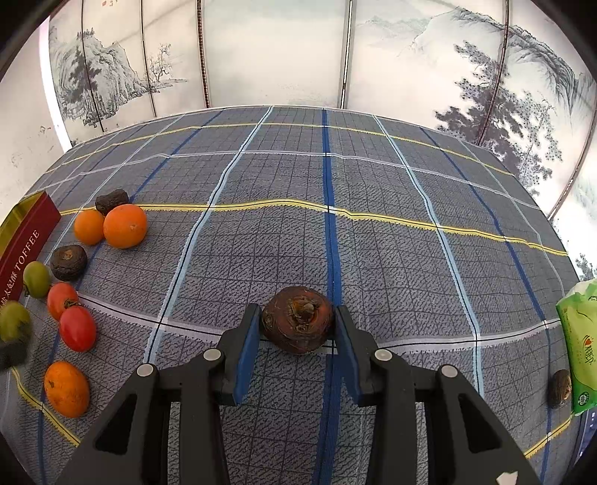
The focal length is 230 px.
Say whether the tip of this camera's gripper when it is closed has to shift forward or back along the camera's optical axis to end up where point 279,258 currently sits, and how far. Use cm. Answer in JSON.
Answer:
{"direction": "forward", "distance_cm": 2.3}

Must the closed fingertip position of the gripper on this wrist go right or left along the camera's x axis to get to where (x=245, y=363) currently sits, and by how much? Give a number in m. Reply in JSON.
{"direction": "left", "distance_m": 0.020}

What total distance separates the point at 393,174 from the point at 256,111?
0.975ft

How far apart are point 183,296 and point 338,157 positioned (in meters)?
0.219

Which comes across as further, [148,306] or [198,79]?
[198,79]

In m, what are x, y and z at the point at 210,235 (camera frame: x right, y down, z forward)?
(-0.065, -0.013, 0.165)

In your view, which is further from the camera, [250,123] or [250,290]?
[250,123]

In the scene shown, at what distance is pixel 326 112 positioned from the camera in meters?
0.372

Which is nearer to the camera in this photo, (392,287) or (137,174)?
(392,287)

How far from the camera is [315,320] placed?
0.345ft

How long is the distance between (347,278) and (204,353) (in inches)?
3.83

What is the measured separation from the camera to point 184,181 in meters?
0.216

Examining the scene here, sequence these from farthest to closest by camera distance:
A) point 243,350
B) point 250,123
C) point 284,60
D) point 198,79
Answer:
point 198,79, point 284,60, point 250,123, point 243,350

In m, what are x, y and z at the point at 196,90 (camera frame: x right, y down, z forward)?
(-0.391, -0.634, 0.664)

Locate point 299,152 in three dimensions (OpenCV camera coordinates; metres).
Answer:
(0.003, -0.120, 0.253)

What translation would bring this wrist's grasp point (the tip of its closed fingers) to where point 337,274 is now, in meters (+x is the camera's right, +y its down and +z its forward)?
(0.025, -0.023, 0.015)

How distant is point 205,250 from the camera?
0.156m

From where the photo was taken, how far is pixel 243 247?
0.157 metres

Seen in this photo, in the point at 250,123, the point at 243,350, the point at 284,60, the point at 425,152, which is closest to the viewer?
the point at 243,350

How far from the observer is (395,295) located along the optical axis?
135 millimetres

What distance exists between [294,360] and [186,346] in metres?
0.061

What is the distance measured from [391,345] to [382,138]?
0.998 ft

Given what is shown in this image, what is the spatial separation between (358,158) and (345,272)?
0.552 ft

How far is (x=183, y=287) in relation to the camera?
5.36 inches

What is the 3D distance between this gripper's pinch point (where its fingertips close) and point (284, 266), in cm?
3.4

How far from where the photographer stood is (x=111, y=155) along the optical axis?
299mm

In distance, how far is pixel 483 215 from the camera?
0.643ft
